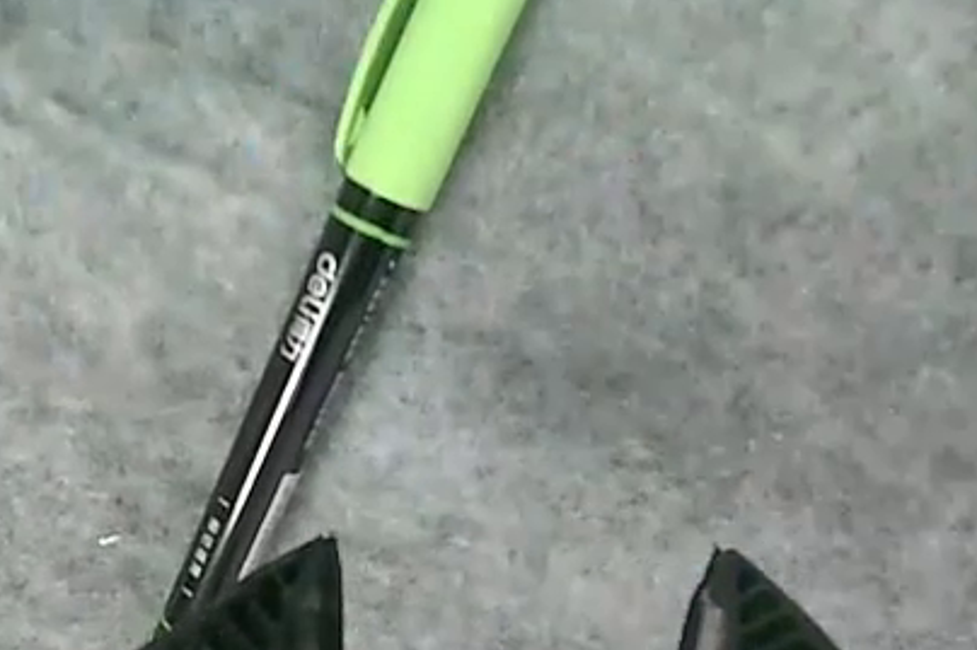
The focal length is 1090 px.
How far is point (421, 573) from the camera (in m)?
0.17
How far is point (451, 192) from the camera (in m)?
0.15
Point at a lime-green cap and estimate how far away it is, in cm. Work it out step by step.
Pixel: (455, 1)
Edges: (386, 1), (498, 52)
Apparent size = sqrt((498 - 386)**2 + (52 - 1)**2) = 123 px
Real size ~ 1.5 cm
Depth = focal length * real size / apparent size = 1090 * 1.5 / 123 = 13.3 cm
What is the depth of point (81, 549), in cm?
16.4
